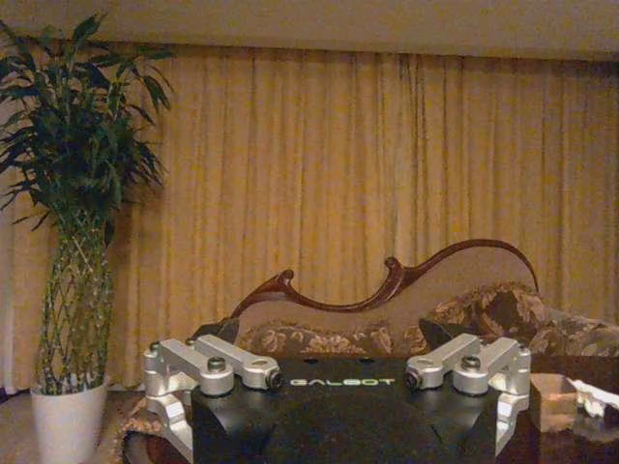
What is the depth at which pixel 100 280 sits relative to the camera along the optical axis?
1913 millimetres

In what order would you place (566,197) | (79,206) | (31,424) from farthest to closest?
(566,197)
(31,424)
(79,206)

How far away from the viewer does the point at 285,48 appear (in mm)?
2565

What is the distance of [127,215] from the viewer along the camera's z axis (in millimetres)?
2482

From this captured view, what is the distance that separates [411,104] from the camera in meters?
2.608

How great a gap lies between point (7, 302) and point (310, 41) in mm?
2556

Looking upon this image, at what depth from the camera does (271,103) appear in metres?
2.556

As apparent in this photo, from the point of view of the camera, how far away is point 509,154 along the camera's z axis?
2636mm

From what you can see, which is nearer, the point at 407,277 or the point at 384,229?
the point at 407,277

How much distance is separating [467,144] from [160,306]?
7.727 ft

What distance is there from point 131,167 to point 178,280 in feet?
2.680

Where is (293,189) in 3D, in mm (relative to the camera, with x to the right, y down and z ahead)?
(-117, -313, 2554)

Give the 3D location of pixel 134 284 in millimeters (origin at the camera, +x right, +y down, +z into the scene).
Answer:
(-1157, 316, 2492)

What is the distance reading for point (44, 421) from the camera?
67.47 inches

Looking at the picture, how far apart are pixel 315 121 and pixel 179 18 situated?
0.998 meters

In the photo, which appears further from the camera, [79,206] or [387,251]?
[387,251]

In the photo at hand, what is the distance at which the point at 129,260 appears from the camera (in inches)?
98.07

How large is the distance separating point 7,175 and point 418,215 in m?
2.615

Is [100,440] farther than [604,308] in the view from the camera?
No

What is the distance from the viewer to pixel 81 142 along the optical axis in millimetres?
1767

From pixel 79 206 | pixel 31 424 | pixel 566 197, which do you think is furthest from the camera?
pixel 566 197

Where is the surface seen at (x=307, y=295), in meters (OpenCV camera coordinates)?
(-0.026, 0.394, 2.560)

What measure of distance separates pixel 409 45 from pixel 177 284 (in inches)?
85.68
